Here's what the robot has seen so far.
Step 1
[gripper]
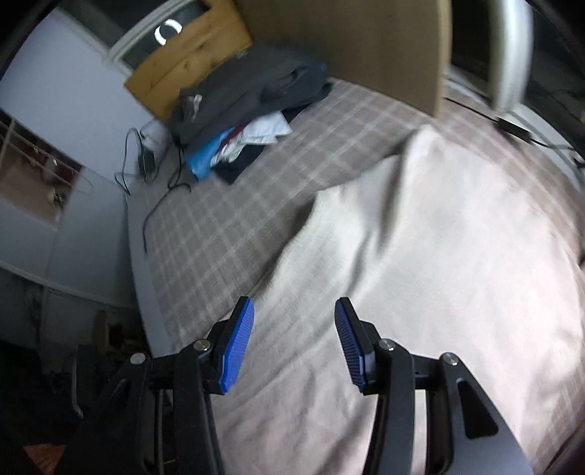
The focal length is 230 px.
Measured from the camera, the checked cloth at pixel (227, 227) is 36 cm away.
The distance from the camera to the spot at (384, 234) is 25 cm.
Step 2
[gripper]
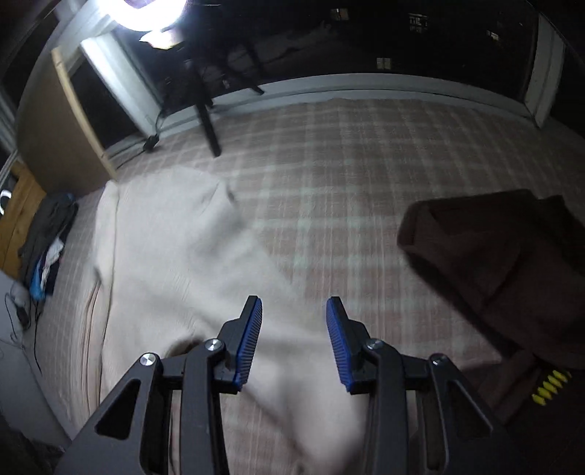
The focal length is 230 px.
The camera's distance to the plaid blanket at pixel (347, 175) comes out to 23 cm.
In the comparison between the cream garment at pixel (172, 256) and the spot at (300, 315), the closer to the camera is the spot at (300, 315).
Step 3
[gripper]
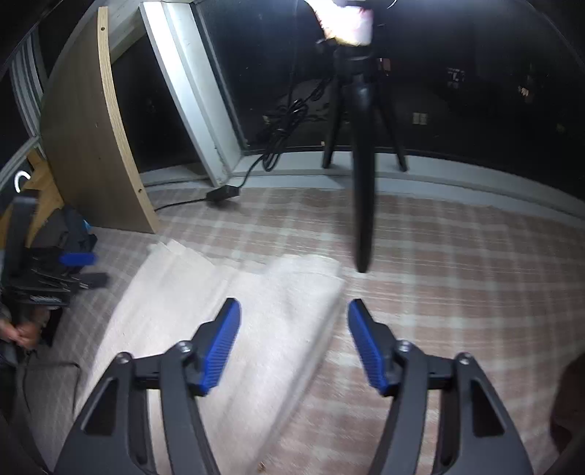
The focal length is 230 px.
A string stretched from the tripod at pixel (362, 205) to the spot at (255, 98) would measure 25 cm.
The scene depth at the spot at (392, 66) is 20 cm.
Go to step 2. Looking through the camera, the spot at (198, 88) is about 24 cm away.
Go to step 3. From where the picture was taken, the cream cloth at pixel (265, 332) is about 18 cm away.
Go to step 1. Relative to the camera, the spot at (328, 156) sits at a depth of 32 cm.
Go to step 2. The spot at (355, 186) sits 22 cm from the camera.
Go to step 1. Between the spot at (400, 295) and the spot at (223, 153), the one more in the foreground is the spot at (400, 295).
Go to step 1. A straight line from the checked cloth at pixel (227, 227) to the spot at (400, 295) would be 28 cm long.
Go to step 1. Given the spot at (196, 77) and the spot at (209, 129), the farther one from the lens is the spot at (196, 77).
